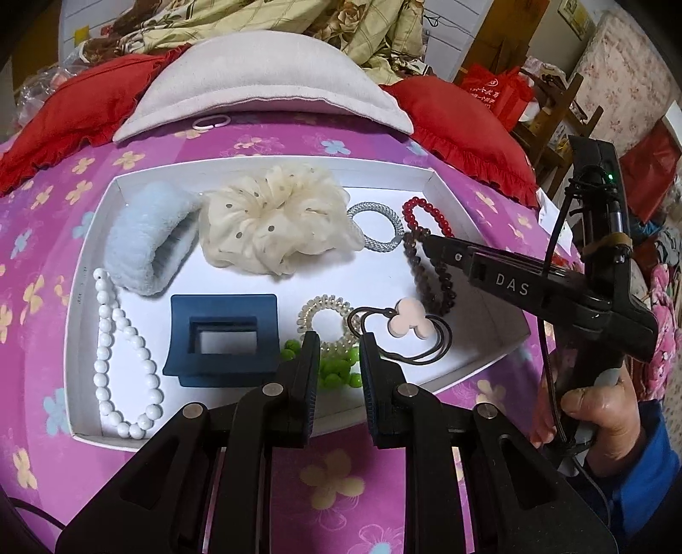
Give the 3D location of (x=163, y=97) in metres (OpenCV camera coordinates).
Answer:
(-0.221, -0.230, 0.218)

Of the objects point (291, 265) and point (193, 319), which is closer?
point (193, 319)

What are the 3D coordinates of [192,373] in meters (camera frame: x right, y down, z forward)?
(-0.072, 0.047, 0.110)

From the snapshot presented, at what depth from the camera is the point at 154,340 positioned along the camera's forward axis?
13.6 centimetres

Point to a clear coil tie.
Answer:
(324, 315)

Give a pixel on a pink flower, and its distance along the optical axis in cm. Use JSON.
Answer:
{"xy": [409, 317], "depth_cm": 19.0}

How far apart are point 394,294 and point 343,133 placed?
26.0cm

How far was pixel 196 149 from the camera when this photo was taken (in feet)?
0.805

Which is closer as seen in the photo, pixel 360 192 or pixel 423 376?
pixel 423 376

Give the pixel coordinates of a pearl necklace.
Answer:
(111,341)

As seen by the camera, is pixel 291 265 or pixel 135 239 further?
pixel 291 265

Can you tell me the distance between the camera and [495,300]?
8.57 inches

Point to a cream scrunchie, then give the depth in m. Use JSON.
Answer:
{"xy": [273, 222], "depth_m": 0.157}

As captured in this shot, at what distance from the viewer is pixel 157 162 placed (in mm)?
222

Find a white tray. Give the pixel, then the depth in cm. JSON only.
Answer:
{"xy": [298, 285], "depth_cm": 18.6}

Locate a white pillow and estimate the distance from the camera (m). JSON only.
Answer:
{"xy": [264, 89], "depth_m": 0.256}

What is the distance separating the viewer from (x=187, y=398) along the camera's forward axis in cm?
12.6

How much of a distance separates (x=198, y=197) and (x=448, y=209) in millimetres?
245

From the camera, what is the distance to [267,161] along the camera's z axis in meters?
0.208

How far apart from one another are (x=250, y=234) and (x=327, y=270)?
66 mm

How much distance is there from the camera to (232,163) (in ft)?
0.646

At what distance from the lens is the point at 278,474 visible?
11.8 centimetres

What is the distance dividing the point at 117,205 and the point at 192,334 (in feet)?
0.501
